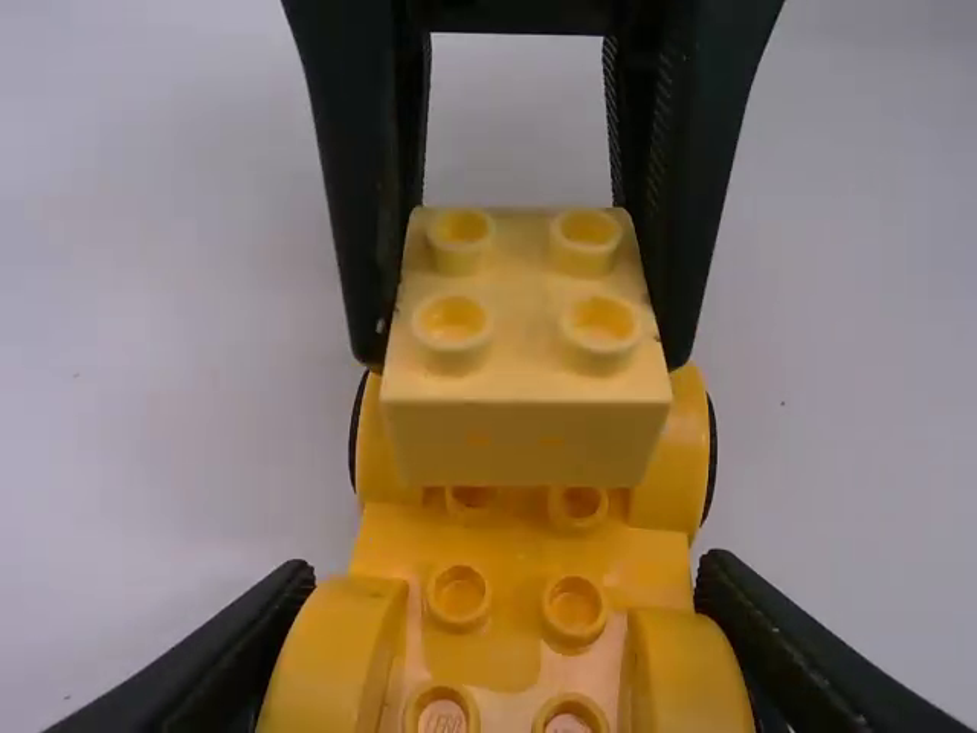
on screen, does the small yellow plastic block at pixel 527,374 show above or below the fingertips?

above

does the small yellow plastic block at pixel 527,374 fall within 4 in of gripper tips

yep

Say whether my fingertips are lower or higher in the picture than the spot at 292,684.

higher

